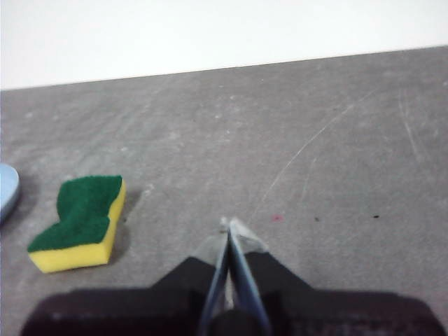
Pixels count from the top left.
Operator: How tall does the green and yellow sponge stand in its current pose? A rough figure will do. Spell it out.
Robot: Four centimetres.
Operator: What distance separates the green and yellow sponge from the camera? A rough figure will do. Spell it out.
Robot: Thirty centimetres.
